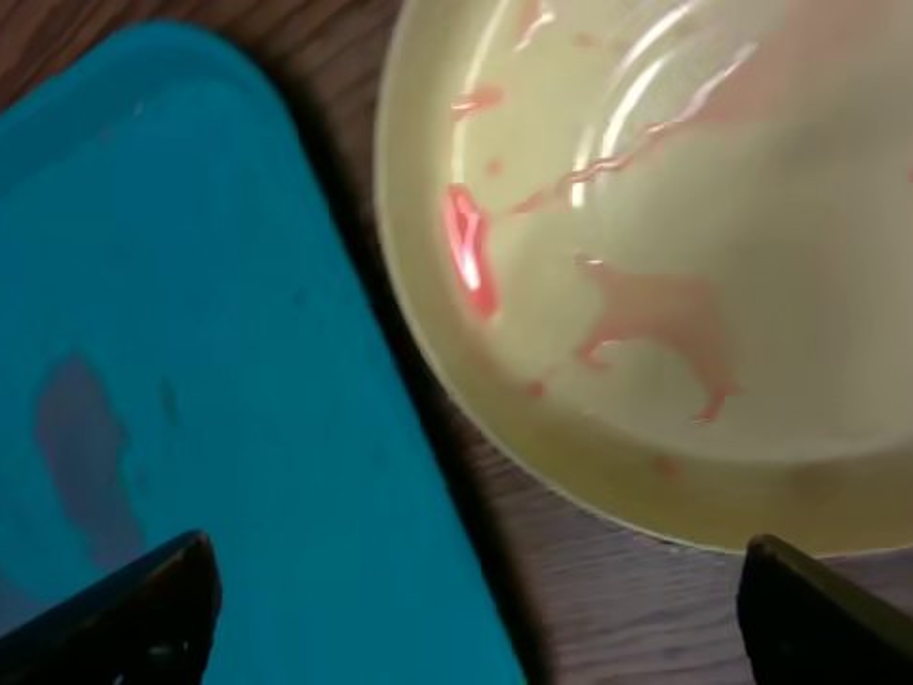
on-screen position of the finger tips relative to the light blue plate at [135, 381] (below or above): below
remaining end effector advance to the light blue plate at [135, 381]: 14.5cm
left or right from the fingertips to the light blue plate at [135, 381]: left
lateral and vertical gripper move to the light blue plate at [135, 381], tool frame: 13.8cm to the left, 4.7cm down
